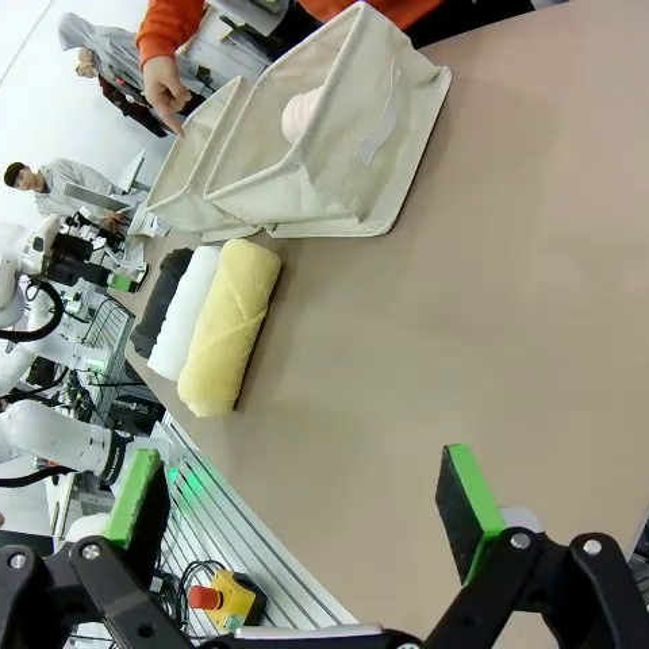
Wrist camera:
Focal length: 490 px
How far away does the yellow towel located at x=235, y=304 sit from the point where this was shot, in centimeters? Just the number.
59.0
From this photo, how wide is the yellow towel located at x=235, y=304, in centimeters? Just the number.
7.7
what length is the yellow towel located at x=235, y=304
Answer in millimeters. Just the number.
221
